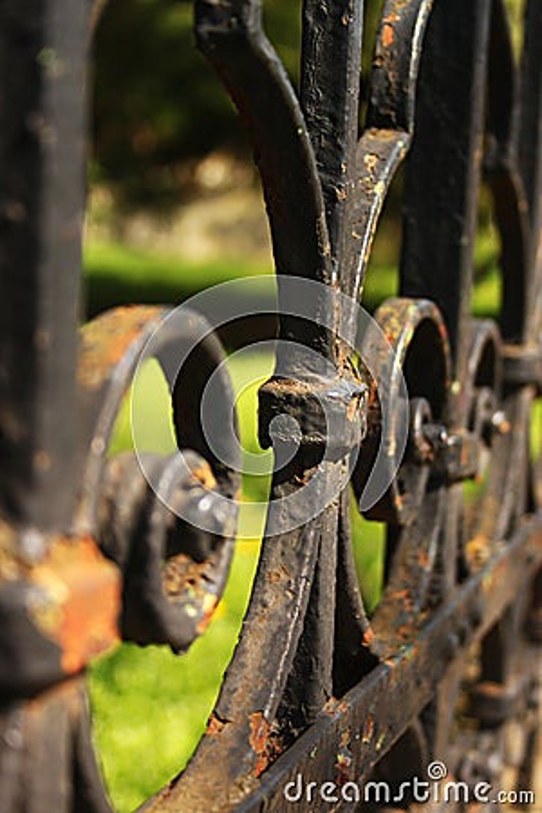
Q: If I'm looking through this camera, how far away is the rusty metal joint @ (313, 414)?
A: I'd say 0.807 m.
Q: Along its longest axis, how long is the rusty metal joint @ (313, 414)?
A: About 0.045 m.
